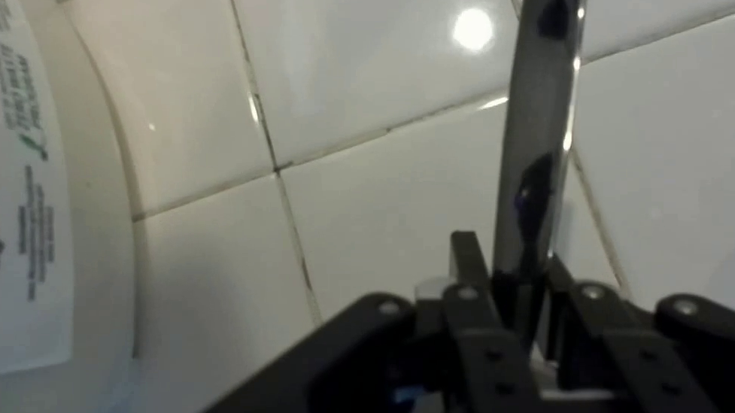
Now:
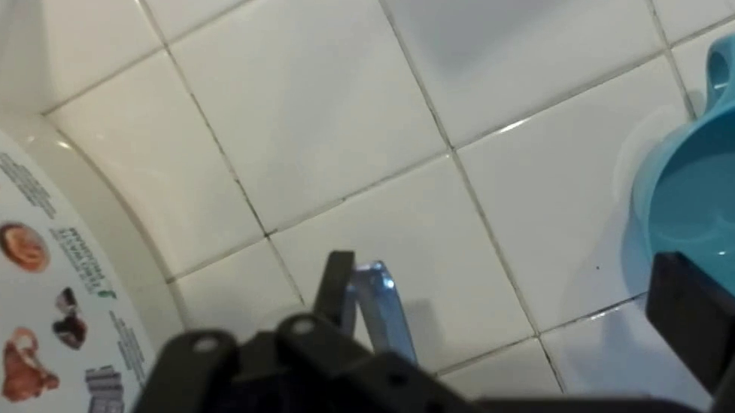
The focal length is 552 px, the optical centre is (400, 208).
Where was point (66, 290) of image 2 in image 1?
out of view
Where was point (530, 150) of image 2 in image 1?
[656, 83]
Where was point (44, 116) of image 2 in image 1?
[57, 4]
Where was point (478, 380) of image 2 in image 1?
out of view
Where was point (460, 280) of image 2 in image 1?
hidden
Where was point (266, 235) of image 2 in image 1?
[277, 169]
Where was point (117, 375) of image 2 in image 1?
out of view
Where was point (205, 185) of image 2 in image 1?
[216, 97]
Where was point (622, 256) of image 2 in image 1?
out of view
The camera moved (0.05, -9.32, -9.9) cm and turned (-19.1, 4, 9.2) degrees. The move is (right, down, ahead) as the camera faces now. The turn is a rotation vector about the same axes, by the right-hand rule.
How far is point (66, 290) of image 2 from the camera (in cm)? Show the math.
Match in image 1: out of view, so can't triangulate
Depth by eye ≈ 23.0 cm
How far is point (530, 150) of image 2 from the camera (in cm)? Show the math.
Match in image 1: (656, 83)
Lens distortion: small
With the camera's turn undone = (656, 83) rotated by (19.1, -4, -9.2) degrees = (605, -171)
Shift in y = -171 - 150 = -321 px
Pixels from centre = -171 - 208 = -379 px
Depth = (focal length * move down - pixels from centre * move ahead) / shift = (552 * (-9.32) - (-379) * (-9.9)) / (-321) = (-5144.64 - 3752.1) / (-321) = -8896.74 / (-321) = 27.7 cm
